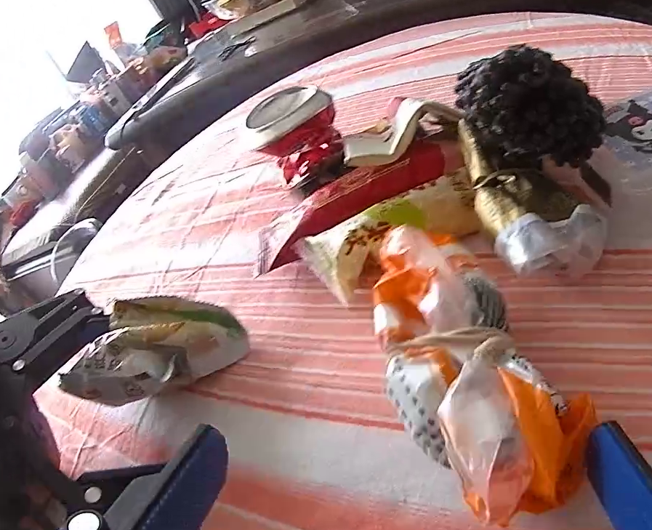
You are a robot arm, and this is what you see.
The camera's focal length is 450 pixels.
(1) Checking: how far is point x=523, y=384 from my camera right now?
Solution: Approx. 9.6 cm.
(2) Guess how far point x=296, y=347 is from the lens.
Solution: Approx. 20.0 cm.
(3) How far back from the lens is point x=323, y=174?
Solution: Approx. 25.1 cm.
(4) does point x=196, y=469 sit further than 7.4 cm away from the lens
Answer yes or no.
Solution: Yes.
